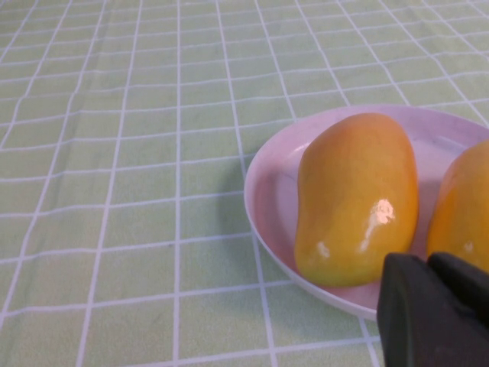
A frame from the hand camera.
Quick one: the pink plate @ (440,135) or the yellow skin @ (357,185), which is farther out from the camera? pink plate
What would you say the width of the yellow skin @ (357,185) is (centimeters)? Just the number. 6.3
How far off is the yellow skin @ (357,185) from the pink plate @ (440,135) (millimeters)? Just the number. 143
